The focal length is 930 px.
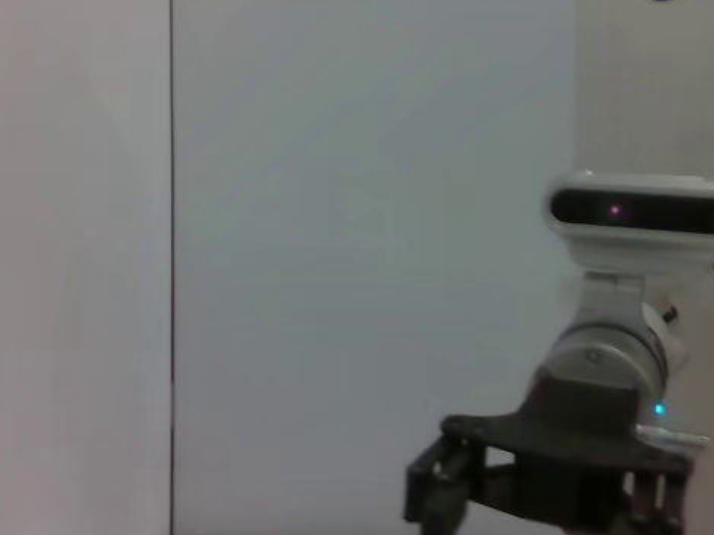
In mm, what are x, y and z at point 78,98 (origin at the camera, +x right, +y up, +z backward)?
(-216, 131, -724)

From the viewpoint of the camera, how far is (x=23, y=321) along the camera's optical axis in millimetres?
669

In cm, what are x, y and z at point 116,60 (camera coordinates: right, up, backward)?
(-19.9, 17.2, -77.3)

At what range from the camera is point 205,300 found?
0.863m

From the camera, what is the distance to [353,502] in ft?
2.791

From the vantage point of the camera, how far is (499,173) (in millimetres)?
825

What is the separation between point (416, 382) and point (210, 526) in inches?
9.16

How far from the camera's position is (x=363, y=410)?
0.847 metres

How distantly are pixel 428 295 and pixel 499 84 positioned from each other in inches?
7.82

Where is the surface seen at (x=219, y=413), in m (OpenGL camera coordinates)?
(-0.126, -0.134, -0.865)

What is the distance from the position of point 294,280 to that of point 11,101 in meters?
0.300

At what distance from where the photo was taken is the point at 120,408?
78.9 centimetres

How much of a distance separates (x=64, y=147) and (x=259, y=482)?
0.352 meters

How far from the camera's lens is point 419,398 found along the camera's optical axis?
0.839m

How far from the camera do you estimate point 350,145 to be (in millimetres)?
840

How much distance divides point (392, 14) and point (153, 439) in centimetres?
43.6

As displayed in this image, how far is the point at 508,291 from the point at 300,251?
19.1cm

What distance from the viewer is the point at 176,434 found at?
0.870 metres
